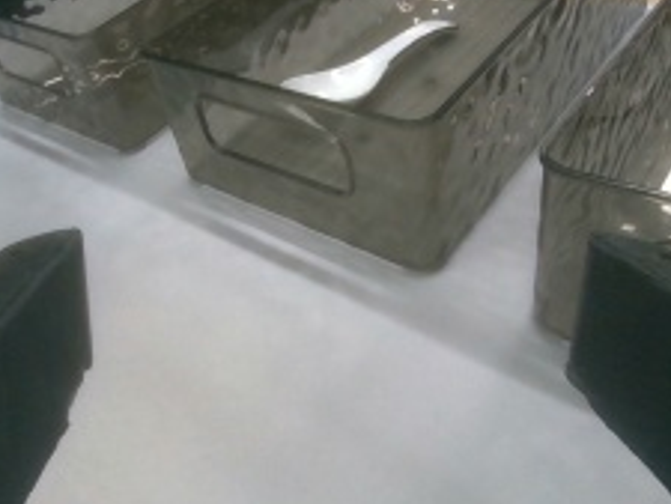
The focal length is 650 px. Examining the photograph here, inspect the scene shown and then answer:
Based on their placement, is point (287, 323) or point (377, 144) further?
point (287, 323)

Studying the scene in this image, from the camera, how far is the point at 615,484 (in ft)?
0.674

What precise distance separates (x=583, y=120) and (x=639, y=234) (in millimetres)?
46

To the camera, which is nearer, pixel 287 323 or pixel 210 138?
pixel 287 323

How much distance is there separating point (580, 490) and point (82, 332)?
0.170m

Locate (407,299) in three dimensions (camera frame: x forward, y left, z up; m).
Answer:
(0.266, -0.028, -0.019)

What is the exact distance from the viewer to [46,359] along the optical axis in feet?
0.259

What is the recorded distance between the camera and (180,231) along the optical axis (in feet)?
1.025

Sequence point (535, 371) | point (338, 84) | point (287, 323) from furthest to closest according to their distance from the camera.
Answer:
1. point (338, 84)
2. point (287, 323)
3. point (535, 371)

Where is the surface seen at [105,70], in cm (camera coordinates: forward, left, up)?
(33.0, 12.2, 9.7)

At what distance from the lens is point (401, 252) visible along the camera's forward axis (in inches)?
10.57

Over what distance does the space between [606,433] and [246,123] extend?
19.8cm

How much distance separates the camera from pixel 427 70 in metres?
0.381

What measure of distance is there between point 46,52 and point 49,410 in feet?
1.030

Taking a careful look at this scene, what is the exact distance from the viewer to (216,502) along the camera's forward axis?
214 mm

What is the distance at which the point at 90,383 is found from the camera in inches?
10.00

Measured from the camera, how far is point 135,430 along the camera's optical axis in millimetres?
236

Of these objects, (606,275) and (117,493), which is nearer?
(606,275)

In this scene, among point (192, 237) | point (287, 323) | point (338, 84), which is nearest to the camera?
point (287, 323)

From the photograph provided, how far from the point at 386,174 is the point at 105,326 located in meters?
0.137

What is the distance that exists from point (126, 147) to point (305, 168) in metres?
0.117

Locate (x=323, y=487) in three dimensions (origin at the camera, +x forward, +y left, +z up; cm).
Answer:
(21.5, 0.4, -7.6)

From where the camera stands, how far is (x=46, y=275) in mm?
79
